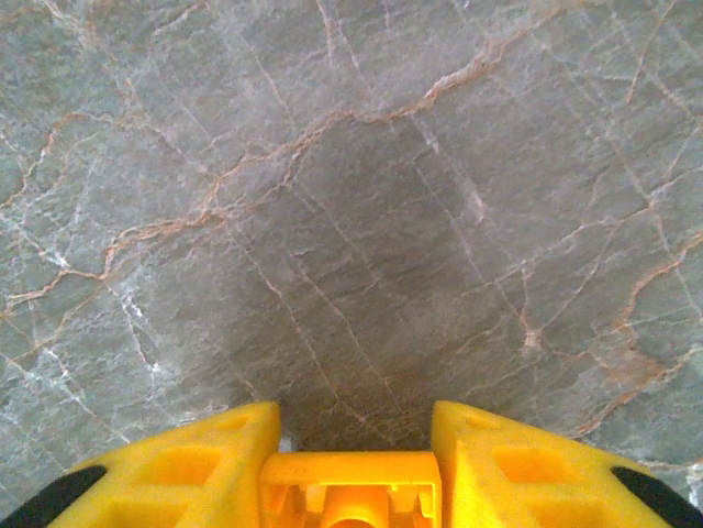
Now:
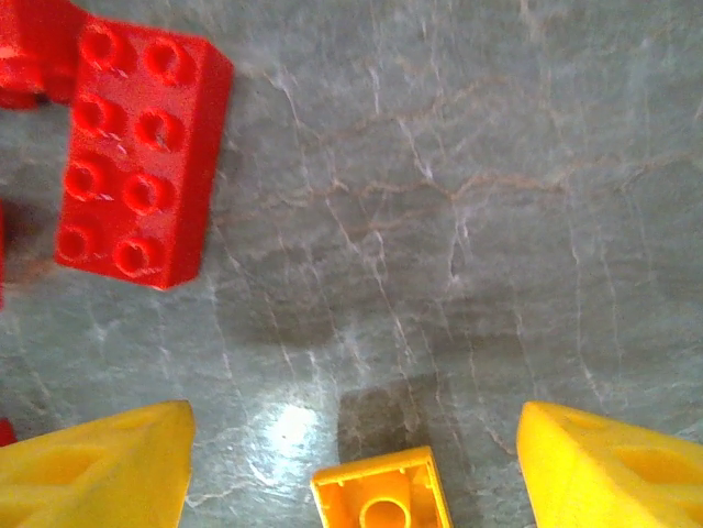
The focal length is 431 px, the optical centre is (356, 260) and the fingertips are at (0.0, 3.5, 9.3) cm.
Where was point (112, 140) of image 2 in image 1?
out of view
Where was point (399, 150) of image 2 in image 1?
[16, 248]
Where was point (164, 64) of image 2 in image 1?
out of view
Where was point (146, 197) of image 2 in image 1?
out of view
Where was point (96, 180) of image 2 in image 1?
out of view
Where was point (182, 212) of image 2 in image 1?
out of view
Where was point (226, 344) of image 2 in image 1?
out of view
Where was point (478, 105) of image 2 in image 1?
[70, 156]
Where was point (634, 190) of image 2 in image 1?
[302, 180]
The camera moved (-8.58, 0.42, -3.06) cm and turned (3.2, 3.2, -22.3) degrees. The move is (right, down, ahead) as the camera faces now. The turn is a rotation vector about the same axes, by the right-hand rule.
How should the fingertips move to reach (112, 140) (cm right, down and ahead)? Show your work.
Same point in image 1: out of view, so can't triangulate
Depth ≈ 10.6 cm
Right of the camera = (x - centre x) · depth / focal length = (112 - 356) · 10.6 / 431 = -6.0 cm
Down from the camera = (y - centre y) · depth / focal length = (140 - 260) · 10.6 / 431 = -3.0 cm
Offset = (right, down, depth) - fingertips = (-6.0, -3.0, 10.6) - (0.0, 3.5, 9.3) = (-6.0, -6.5, 1.3) cm
Would the fingertips close on that exact spot? no
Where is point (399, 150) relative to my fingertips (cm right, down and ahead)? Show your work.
Same point in image 1: (16, 248)
Lens distortion: small
With the camera's turn undone = (16, 248) rotated by (-3.2, -3.2, 22.3) degrees = (6, 134)
Parallax in x = 6 - 399 = -393 px
Pixels from centre = 6 - 356 = -350 px
Depth = (focal length · move right - pixels from centre · move ahead) / parallax = (431 · (-8.58) - (-350) · (-3.06)) / (-393) = (-3697.98 - 1071) / (-393) = -4768.98 / (-393) = 12.1 cm
Right of the camera = (x - centre x) · depth / focal length = (399 - 356) · 12.1 / 431 = 1.2 cm
Down from the camera = (y - centre y) · depth / focal length = (150 - 260) · 12.1 / 431 = -3.1 cm
Offset = (right, down, depth) - fingertips = (1.2, -3.1, 12.1) - (0.0, 3.5, 9.3) = (1.2, -6.6, 2.8) cm
Would the fingertips close on that exact spot? no
